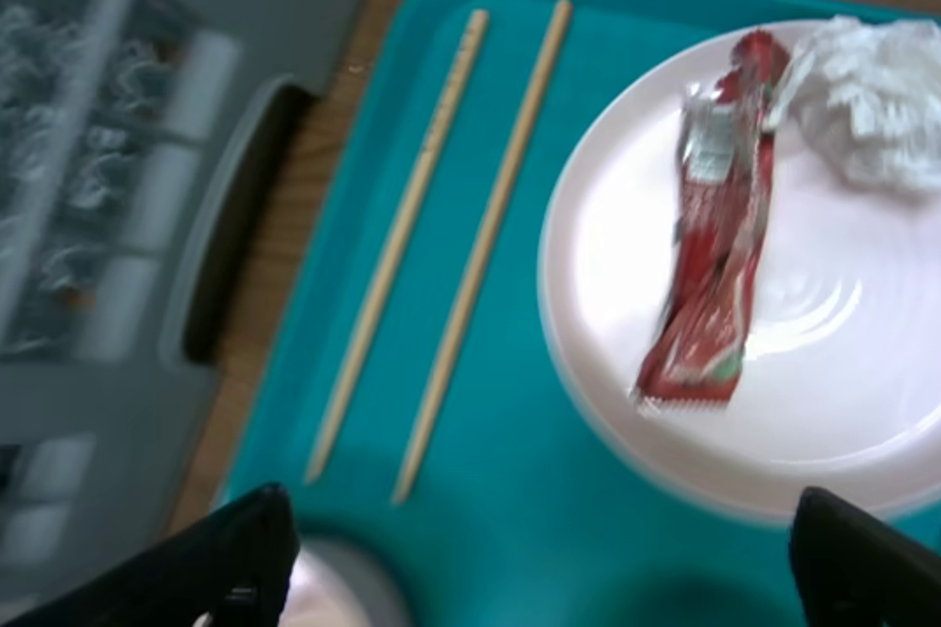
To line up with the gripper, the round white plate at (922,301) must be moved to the left in this image.
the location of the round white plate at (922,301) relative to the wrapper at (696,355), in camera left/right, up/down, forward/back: 3.2 in to the right, 0.8 in up and 0.4 in back
